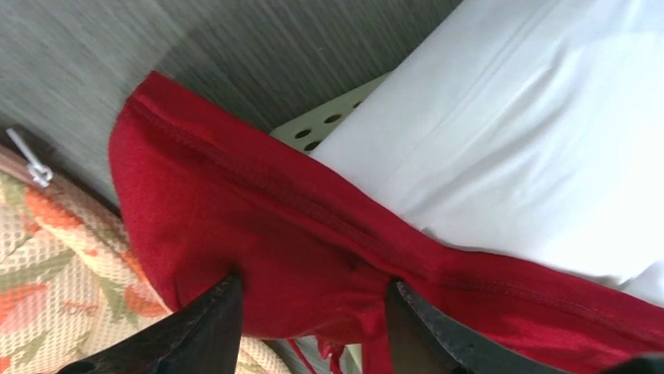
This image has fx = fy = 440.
Operator: Does the laundry bag near [27, 292] sit on the left-hand side of the gripper in this picture? Reply YES or NO.
Robot: YES
Operator: Sideways distance, fingertips to the white cloth near [552, 140]? Give it in cm.
Robot: 7.6 to the right
Operator: Would the hand remain short of the laundry bag near [27, 292] following a 3 cm forward move along its axis? Reply YES or NO.
Robot: NO
Operator: From the fingertips, how far forward (along the gripper axis) is the white cloth near [552, 140]? Give it in cm. Digits only.
Robot: 2.9
